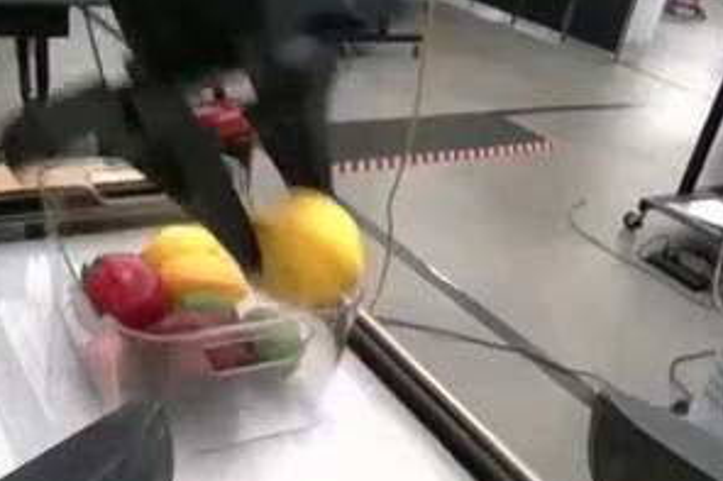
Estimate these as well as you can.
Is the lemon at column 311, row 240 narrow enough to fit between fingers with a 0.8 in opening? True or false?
False.
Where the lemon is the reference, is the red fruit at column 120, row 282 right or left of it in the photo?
left
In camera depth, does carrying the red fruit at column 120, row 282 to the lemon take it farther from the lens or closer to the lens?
closer
